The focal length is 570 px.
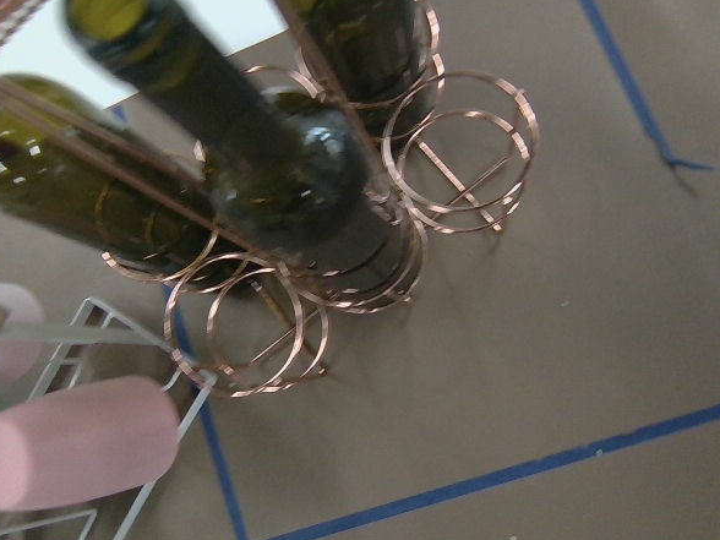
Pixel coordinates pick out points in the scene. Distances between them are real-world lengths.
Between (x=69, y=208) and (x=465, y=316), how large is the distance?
0.275 metres

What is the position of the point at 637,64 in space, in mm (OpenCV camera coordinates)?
(211, -156, 436)

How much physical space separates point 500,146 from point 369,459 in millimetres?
261

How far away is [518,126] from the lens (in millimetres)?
444

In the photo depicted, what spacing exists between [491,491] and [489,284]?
0.150 meters

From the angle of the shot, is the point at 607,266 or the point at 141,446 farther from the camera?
the point at 607,266

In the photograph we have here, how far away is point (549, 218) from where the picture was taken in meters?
0.430

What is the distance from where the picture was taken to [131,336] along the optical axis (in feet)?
1.456

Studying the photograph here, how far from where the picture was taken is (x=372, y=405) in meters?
0.432

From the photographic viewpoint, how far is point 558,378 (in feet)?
1.347

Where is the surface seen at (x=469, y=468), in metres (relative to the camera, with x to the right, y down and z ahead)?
(0.080, 0.144, 0.412)

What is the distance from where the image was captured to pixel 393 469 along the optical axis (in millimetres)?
422

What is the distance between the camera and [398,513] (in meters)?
0.417

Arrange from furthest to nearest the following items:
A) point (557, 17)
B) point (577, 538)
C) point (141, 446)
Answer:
point (557, 17) > point (577, 538) > point (141, 446)

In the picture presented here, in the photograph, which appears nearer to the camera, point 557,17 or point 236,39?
point 557,17

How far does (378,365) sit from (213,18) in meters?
0.338

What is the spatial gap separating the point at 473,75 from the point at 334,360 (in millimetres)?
251

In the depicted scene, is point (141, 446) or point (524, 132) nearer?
point (141, 446)

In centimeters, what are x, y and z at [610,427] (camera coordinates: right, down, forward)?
(17.6, 11.1, 39.9)

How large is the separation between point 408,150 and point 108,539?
1.300 ft

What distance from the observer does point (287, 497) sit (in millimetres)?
433

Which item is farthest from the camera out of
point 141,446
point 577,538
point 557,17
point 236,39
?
point 236,39

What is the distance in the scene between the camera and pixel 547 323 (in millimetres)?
418
